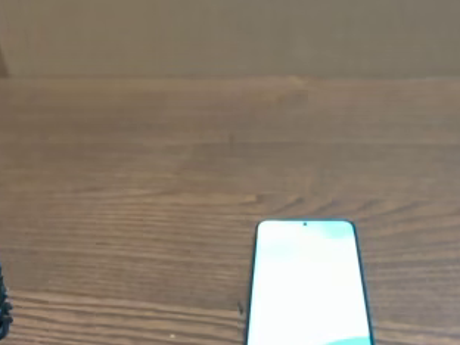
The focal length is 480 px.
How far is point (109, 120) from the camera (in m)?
0.568
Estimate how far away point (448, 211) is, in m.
0.380
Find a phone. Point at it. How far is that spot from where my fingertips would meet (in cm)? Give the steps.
Where the fingertips would meet: pixel (234, 273), depth ≈ 9.5 cm
Phone: pixel (307, 311), depth ≈ 29.6 cm
Ahead = object depth − fingertip depth = 29.6 − 9.5 = 20.1 cm
Right of the fingertips ≈ 4.3 cm
Down from the fingertips ≈ 9.5 cm
Straight-line distance = √(ahead² + right² + down²) = √(20.1² + 4.3² + 9.5²) = 22.6 cm
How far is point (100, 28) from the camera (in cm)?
66.2
